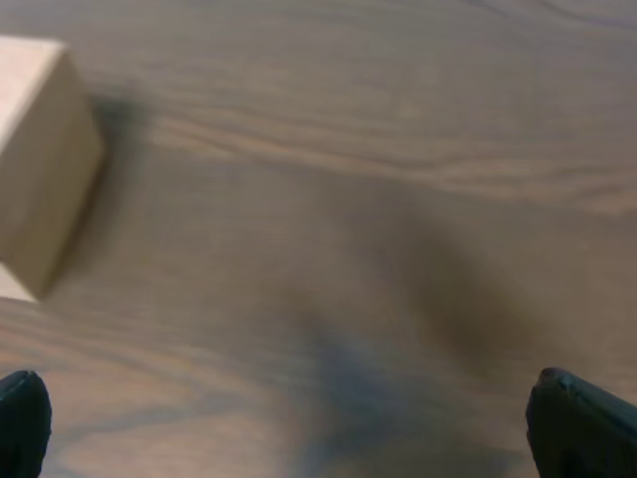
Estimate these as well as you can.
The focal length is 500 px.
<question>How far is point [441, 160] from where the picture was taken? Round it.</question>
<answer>Somewhere near 16 inches.</answer>
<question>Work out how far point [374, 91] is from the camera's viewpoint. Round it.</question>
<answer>Estimated at 17 inches.</answer>
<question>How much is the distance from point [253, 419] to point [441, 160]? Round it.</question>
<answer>9 inches or so.</answer>
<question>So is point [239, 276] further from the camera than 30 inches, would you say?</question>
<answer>No</answer>
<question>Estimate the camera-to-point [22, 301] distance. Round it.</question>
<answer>The camera is 12 inches from point [22, 301].</answer>
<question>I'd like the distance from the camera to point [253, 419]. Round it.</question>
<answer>I'd estimate 11 inches.</answer>
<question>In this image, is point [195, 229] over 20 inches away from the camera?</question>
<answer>No</answer>
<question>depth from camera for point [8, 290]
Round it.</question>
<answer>Estimated at 11 inches.</answer>
